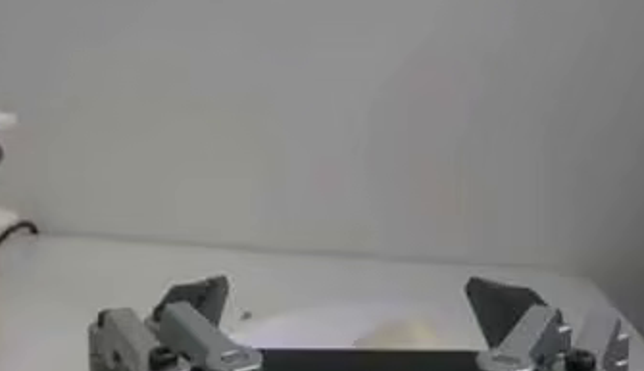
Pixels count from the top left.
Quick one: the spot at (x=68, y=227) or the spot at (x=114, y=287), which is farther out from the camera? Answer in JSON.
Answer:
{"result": "spot at (x=68, y=227)"}
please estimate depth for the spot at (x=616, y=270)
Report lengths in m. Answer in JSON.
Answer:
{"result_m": 0.662}
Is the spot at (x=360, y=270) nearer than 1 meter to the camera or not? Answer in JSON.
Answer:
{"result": true}
